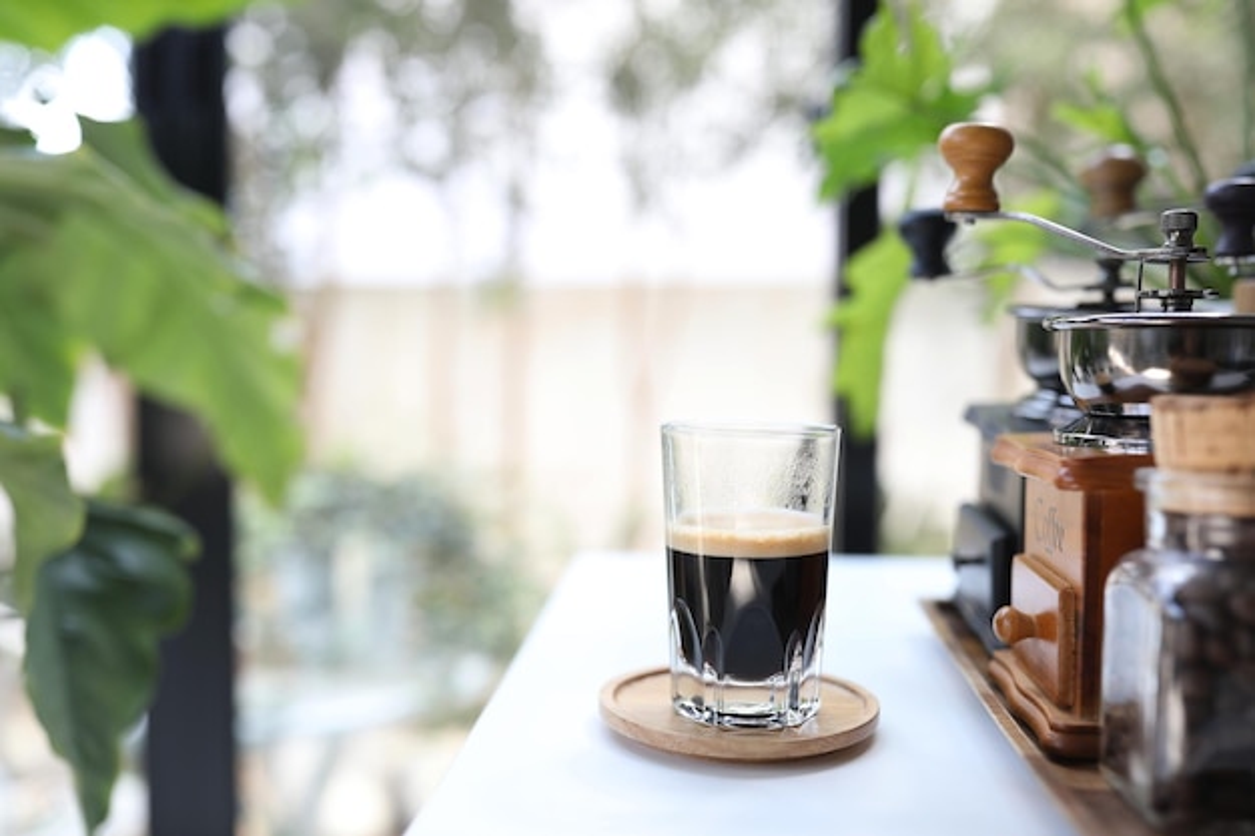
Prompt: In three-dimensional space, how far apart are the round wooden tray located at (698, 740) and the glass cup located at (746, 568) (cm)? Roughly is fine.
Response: 6 centimeters

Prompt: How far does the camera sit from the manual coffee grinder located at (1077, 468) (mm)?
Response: 565 millimeters

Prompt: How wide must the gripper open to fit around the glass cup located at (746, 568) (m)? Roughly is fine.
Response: 0.05 meters

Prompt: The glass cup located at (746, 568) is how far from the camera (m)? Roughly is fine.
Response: 0.61 meters

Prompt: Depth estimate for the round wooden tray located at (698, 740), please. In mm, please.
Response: 585 millimeters

